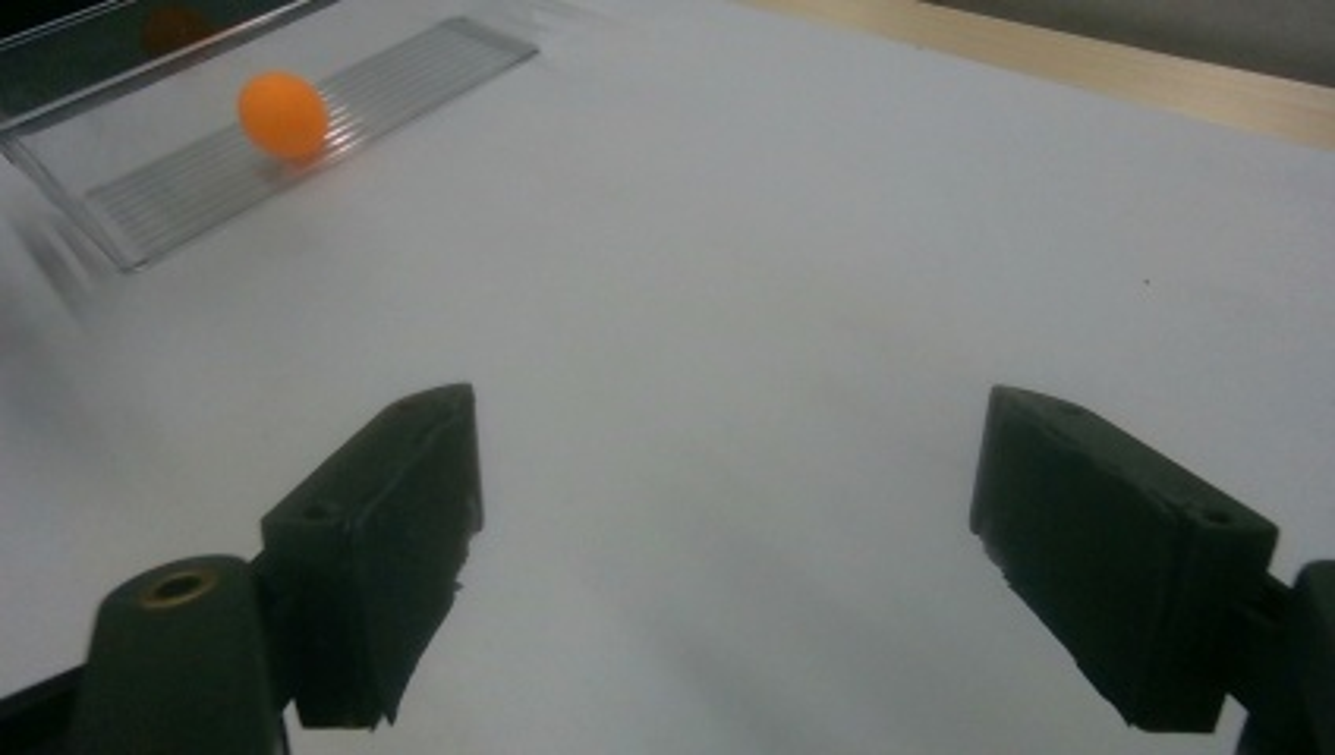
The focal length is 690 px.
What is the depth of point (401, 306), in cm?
27.9
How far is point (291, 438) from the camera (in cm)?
24.1
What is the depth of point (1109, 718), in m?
0.160
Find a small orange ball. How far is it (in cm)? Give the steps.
Position in the image: (281, 105)
Endpoints: (281, 73), (281, 155)
Apparent size = 155 − 73 = 82 px
True size ≈ 3.8 cm
Depth = focal length × true size ÷ apparent size = 690 × 3.8 ÷ 82 = 32.0 cm
